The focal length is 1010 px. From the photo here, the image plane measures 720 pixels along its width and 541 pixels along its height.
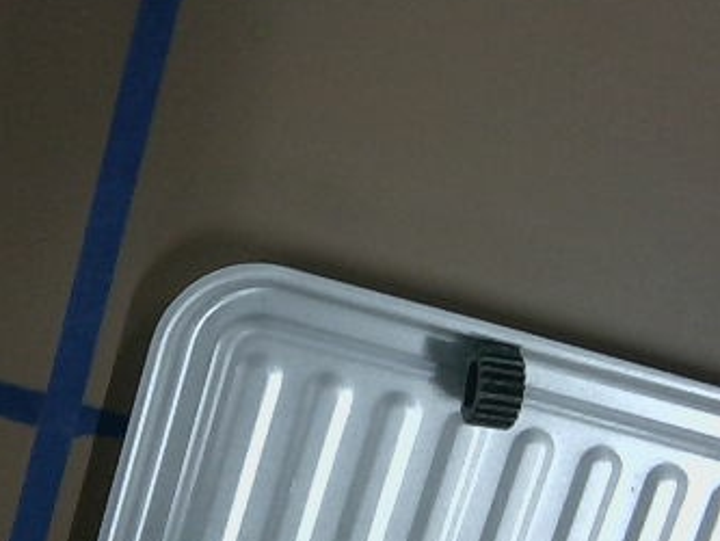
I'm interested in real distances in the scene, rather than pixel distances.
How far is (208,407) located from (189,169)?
0.065 meters

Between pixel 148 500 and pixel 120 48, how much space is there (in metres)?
0.122

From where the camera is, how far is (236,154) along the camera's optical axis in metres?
0.268

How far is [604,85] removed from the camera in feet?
0.891

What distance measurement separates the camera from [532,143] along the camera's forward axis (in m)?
0.272

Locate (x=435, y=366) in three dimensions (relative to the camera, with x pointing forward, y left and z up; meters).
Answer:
(0.277, -0.021, -0.027)

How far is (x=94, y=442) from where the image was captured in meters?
0.276

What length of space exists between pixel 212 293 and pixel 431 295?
0.060 metres

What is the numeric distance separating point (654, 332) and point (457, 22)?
101mm

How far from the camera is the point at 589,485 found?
0.284 m

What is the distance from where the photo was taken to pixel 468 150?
0.272 metres

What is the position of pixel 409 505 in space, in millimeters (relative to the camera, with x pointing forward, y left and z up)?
(282, -14, -66)

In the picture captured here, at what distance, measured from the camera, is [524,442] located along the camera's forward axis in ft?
0.923

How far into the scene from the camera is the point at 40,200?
0.874 ft

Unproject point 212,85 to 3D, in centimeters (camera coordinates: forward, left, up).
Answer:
(26.5, 3.9, 4.8)

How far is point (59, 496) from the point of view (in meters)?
0.278

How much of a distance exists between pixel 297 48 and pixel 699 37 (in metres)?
0.107

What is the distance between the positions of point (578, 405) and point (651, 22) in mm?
105
